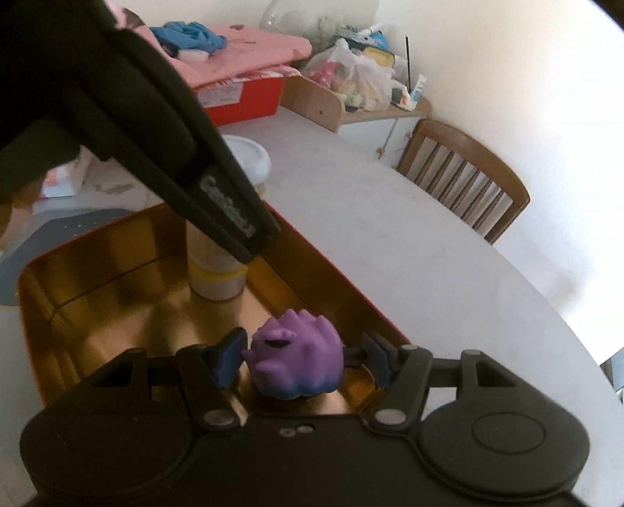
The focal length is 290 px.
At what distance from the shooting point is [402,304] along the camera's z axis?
262 mm

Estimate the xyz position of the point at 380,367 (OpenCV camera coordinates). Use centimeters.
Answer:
(3.0, 4.0, 10.7)

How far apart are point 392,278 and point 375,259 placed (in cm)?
2.7

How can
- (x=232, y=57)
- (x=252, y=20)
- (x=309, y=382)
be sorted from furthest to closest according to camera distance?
(x=252, y=20) > (x=232, y=57) > (x=309, y=382)

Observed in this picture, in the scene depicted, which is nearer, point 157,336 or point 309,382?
point 309,382

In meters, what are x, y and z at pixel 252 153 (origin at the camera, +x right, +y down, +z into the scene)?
(-0.027, -0.059, 0.142)

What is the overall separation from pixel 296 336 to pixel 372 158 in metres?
0.409

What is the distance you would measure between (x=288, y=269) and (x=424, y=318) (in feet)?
0.458

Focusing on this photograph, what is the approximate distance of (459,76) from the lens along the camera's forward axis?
0.721 metres

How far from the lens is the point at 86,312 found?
0.546 feet

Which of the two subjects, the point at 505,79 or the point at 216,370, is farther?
the point at 505,79

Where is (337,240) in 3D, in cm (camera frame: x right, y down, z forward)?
(3.4, -2.7, 29.5)

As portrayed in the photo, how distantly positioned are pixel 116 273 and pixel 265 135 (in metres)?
0.318

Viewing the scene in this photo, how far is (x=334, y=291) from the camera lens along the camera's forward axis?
0.612 feet

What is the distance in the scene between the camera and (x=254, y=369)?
0.393 feet

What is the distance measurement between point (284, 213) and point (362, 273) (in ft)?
0.331

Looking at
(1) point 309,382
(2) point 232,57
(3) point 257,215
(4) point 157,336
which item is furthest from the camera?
(2) point 232,57

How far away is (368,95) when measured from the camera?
21.20 inches

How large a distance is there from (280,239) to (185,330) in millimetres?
94

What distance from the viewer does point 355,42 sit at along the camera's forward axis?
0.593 meters

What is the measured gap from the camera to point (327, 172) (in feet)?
1.245

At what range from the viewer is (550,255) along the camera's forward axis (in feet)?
2.552
